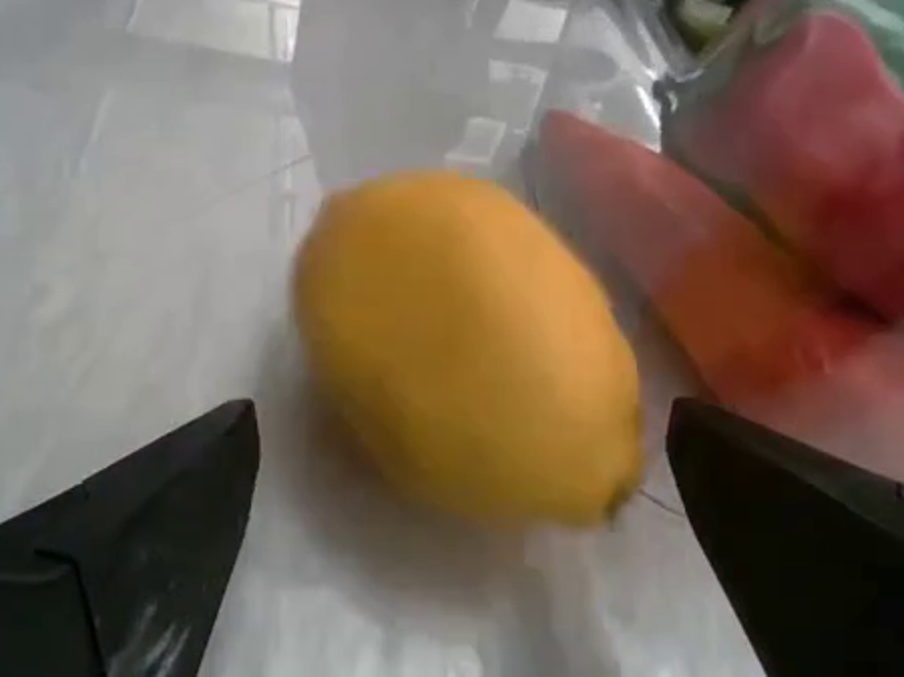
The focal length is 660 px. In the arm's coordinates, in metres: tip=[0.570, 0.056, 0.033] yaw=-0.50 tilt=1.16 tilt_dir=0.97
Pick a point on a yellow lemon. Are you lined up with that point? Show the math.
Yellow lemon: pixel (467, 346)
Going straight down, the gripper lands at: (461, 431)
Offset right in the picture ≈ -0.001 m
Offset up in the picture ≈ 0.010 m
Picture right, in the arm's axes = (cos(yaw), sin(yaw)) = (cos(-0.50), sin(-0.50)) = (0.878, -0.479)
Picture up, in the arm's axes = (-sin(yaw), cos(yaw)) = (0.479, 0.878)
Move = offset right × picture right + offset up × picture up = -0.001 × (0.878, -0.479) + 0.010 × (0.479, 0.878) = (0.004, 0.009) m
Goal = tip + move = (0.570, 0.056) + (0.004, 0.009) = (0.574, 0.065) m
Distance to move = √(0.004² + 0.009²) = 0.010 m
Lined up (within 0.02 m)? 0.010 < 0.02, so yes
